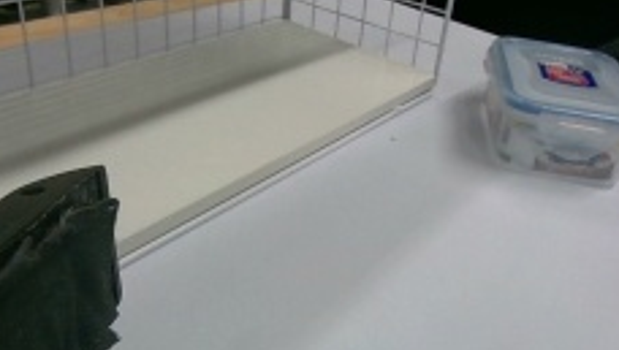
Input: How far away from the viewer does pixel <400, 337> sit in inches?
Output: 9.6 in
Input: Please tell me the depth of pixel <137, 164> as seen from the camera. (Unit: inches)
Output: 12.2 in
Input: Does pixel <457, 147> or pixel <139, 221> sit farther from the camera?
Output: pixel <457, 147>
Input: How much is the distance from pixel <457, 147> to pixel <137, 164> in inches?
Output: 8.0 in
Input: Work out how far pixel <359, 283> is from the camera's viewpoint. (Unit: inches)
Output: 10.6 in
